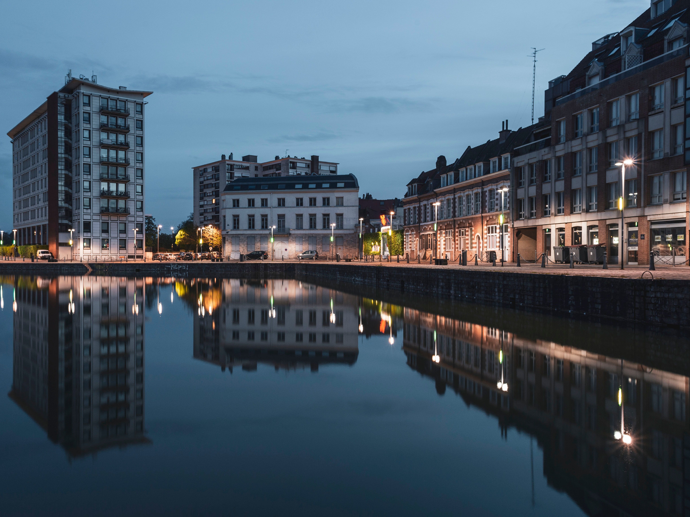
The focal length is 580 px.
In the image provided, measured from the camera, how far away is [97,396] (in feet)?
35.1

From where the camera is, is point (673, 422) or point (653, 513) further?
point (673, 422)

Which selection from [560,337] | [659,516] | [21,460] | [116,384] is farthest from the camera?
[560,337]

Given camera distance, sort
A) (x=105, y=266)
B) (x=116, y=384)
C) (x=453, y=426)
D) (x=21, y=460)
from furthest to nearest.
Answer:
(x=105, y=266) > (x=116, y=384) > (x=453, y=426) > (x=21, y=460)

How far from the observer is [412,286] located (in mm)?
36910

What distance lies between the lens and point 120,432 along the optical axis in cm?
857

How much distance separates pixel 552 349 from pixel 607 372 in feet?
9.31

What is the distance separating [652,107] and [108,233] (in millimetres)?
64612

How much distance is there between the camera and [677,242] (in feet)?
107

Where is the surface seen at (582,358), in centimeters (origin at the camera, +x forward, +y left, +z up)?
(1417, -573, -242)

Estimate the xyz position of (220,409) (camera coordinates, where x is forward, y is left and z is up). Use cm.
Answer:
(996, 215, -260)

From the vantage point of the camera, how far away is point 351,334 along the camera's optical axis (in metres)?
19.9

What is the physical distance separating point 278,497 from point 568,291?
19.0 m

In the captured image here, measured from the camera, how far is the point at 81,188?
74.1m

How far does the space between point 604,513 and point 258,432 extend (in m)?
4.73

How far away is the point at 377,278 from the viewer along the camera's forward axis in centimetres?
4272

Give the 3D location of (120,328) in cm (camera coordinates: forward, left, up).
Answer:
(2017, 785, -244)

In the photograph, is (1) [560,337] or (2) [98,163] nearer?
(1) [560,337]

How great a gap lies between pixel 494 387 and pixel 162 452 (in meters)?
6.69

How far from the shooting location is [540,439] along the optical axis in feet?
27.4

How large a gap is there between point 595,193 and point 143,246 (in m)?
59.4

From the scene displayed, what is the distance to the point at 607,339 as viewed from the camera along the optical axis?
55.0 ft

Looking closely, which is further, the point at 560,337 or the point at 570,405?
the point at 560,337
